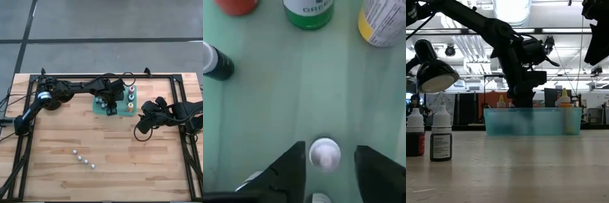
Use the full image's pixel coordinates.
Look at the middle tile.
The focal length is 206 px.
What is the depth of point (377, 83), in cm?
14.2
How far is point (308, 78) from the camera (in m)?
0.14
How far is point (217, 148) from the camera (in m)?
0.14
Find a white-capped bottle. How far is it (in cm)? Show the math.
Location: (325, 152)
Endpoints: (317, 167), (333, 140)
Size in the image = sqrt((333 - 317)^2 + (167 - 140)^2) = 31 px
Physical size ≈ 1.6 cm
Depth = focal length * physical size / size in the image = 206 * 1.6 / 31 = 10.6 cm
